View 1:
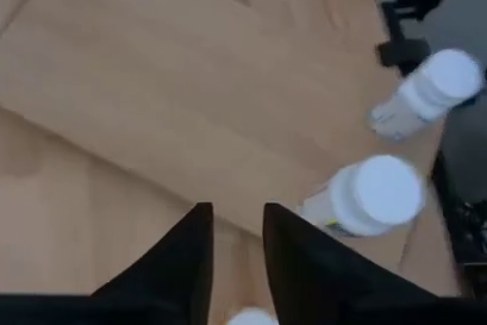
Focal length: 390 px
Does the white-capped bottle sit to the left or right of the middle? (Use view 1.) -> Right
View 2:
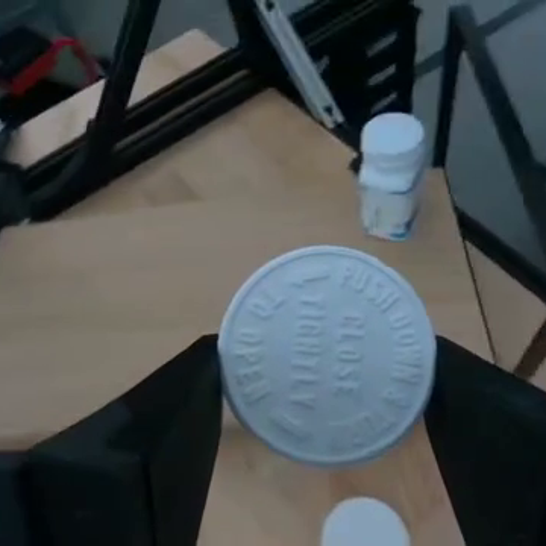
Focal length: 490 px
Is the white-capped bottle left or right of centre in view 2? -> Right
